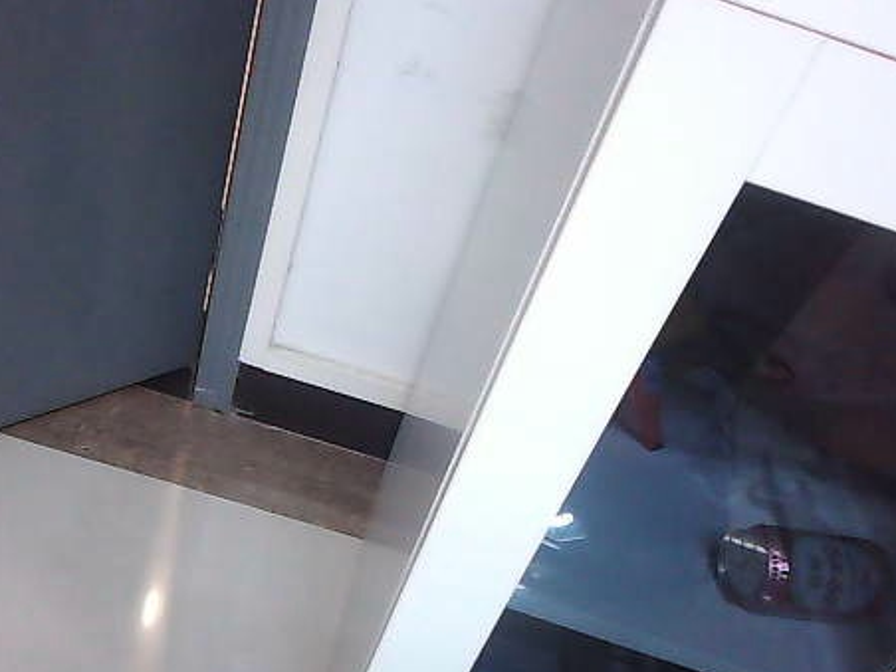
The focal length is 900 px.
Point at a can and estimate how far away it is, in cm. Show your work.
Pixel: (803, 573)
Opposite edges: (797, 619), (807, 531)
Apparent size = √((807 - 797)² + (619 - 531)²) = 89 px
Physical size ≈ 6.8 cm
Depth = focal length · physical size / apparent size = 900 · 6.8 / 89 = 68.8 cm
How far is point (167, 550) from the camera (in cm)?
118.2
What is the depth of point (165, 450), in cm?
131.8
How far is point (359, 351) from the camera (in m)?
1.289
